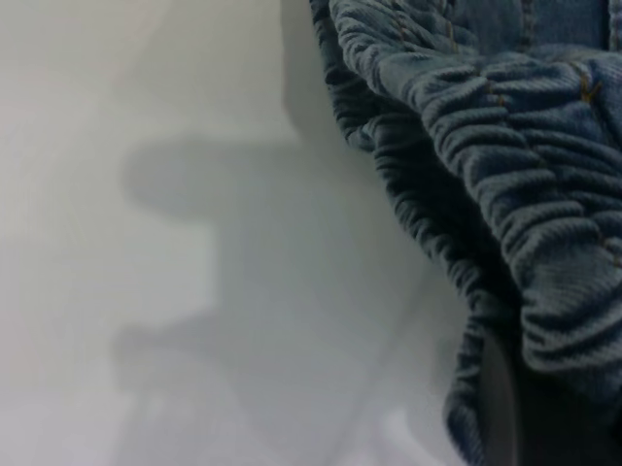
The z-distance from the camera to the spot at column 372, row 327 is 24 centimetres.
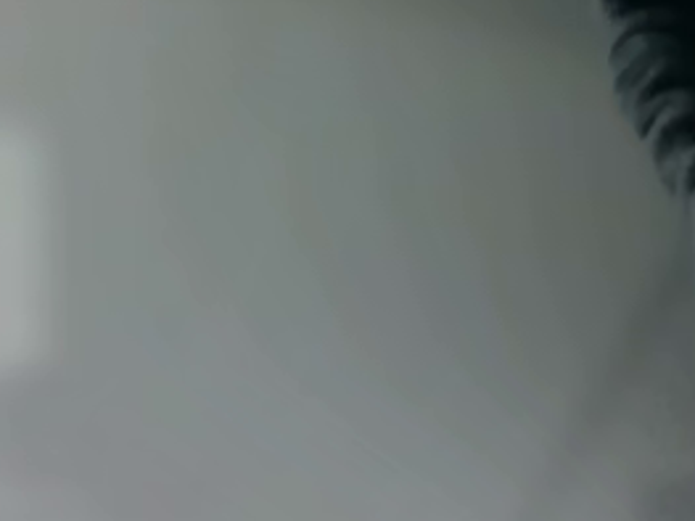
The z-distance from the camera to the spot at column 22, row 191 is 23 centimetres.
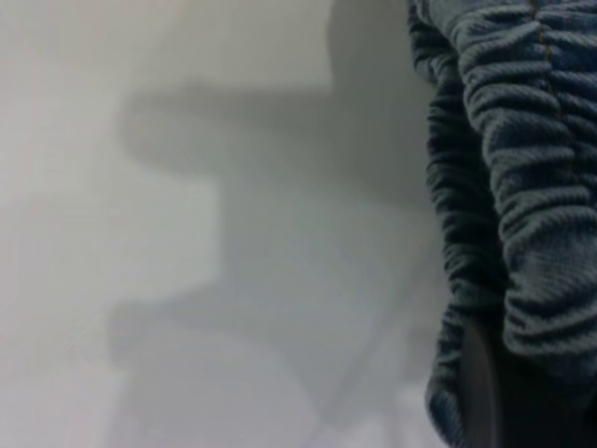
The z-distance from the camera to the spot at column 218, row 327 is 21 centimetres.
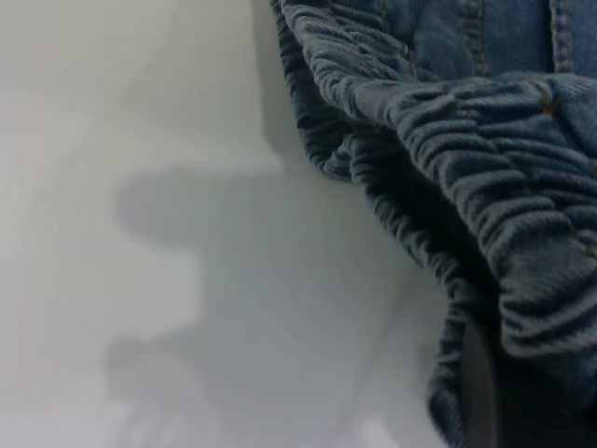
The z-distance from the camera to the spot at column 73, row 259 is 23 centimetres.
